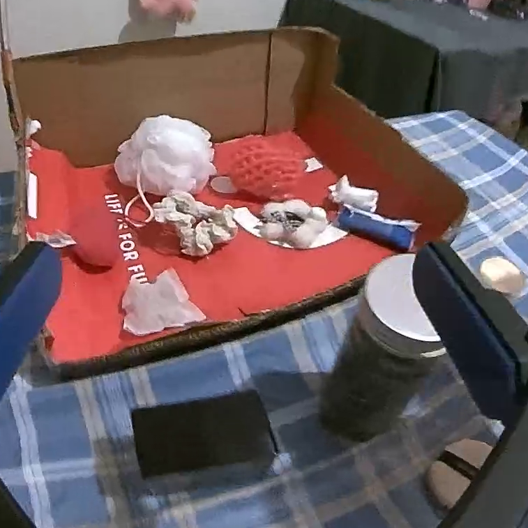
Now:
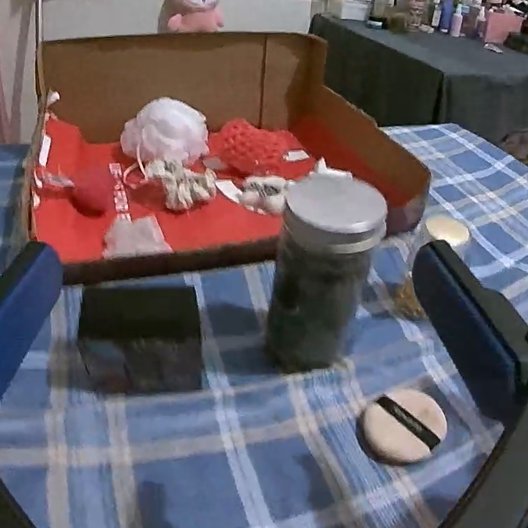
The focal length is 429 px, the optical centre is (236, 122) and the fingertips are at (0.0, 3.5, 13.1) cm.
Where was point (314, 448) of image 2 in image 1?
[386, 514]
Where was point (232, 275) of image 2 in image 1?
[274, 338]
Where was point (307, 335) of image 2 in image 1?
[374, 413]
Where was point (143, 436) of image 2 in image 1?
out of view
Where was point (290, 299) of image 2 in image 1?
[356, 384]
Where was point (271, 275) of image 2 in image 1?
[316, 334]
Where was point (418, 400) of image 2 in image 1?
[474, 447]
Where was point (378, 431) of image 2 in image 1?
[446, 489]
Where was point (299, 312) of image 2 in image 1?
[369, 399]
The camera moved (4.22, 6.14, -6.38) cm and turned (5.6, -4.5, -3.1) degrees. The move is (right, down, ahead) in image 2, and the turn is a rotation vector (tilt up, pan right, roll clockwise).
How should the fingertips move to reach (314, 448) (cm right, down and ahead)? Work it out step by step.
Same point in image 1: (386, 514)
Lens distortion: too large to triangulate
Estimated depth ≈ 19.4 cm
Right of the camera ≈ 4.6 cm
Down from the camera ≈ 19.1 cm
From the fingertips = (right, down, depth) - fingertips = (4.6, 19.1, 19.4) - (0.0, 3.5, 13.1) = (4.6, 15.6, 6.3) cm
If I closed now, would that point be between the fingertips? no
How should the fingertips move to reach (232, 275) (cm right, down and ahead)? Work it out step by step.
Same point in image 1: (274, 338)
Lens distortion: too large to triangulate
Estimated depth ≈ 32.0 cm
Right of the camera ≈ -0.3 cm
Down from the camera ≈ 12.0 cm
From the fingertips = (right, down, depth) - fingertips = (-0.3, 12.0, 32.0) - (0.0, 3.5, 13.1) = (-0.3, 8.5, 18.9) cm
If I closed now, would that point be between the fingertips? no
